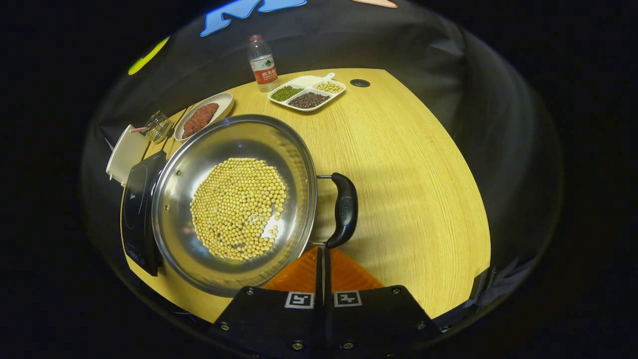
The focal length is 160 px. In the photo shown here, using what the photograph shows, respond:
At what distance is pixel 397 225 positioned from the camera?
18.3 centimetres

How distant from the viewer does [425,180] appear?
205 millimetres

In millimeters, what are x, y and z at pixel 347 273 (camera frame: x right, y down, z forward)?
(19, 71, 93)

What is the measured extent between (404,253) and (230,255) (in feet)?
0.762

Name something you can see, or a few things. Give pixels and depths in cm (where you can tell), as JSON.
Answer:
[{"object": "handle", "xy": [344, 209]}, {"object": "cooktop", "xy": [137, 212]}, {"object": "table", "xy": [413, 189], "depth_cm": 20.2}]

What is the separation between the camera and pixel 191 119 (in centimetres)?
30.5

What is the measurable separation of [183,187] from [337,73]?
534 mm

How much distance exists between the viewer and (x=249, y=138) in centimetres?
22.5

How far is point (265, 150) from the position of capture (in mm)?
225

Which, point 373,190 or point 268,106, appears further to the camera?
point 268,106

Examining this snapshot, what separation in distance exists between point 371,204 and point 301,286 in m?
0.151

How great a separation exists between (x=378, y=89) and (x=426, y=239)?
391 millimetres

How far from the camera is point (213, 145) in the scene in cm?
22.7

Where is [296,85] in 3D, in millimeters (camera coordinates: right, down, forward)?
(-58, -285, 331)

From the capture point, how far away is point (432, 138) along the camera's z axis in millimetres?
239

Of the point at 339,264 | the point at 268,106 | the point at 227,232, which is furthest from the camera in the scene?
the point at 268,106

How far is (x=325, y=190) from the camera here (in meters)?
0.215

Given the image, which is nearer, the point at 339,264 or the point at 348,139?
the point at 339,264
